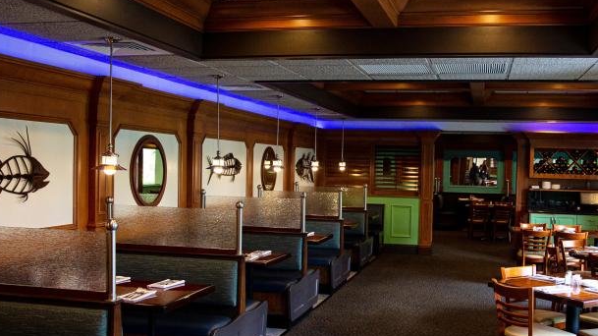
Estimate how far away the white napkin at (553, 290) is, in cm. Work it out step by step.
Edge pixels: (536, 291), (572, 289)
Real span: about 31.1 cm
Span in the image = sqrt((572 - 536)^2 + (291 - 289)^2) = 36 px
Focal length: about 600 px
Depth = focal length * real span / span in the image = 600 * 31.1 / 36 = 518.3 cm
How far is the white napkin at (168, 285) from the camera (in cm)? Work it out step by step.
Edge pixels: (147, 288), (185, 280)
Real span: about 29.6 cm
Span in the image = sqrt((185 - 147)^2 + (288 - 280)^2) = 39 px
Depth = focal length * real span / span in the image = 600 * 29.6 / 39 = 455.4 cm
